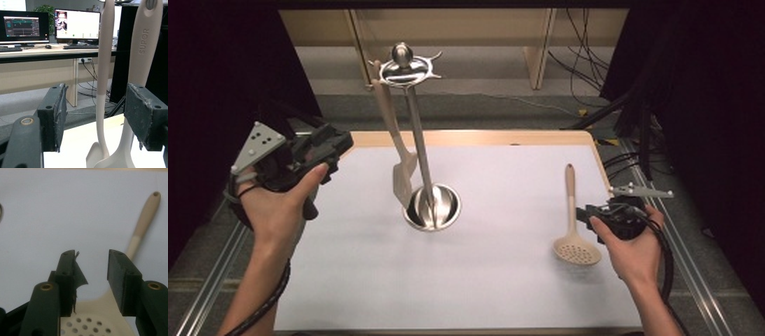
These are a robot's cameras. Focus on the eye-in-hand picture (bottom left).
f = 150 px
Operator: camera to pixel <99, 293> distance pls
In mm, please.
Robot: About 213 millimeters.
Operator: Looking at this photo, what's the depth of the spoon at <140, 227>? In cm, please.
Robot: About 24.6 centimeters.
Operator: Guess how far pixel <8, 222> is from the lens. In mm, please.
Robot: About 320 millimeters.
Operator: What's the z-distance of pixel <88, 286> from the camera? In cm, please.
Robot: About 22.0 centimeters.
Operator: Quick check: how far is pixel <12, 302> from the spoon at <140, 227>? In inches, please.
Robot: About 9.0 inches.
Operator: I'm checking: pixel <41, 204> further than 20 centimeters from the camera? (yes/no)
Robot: Yes.
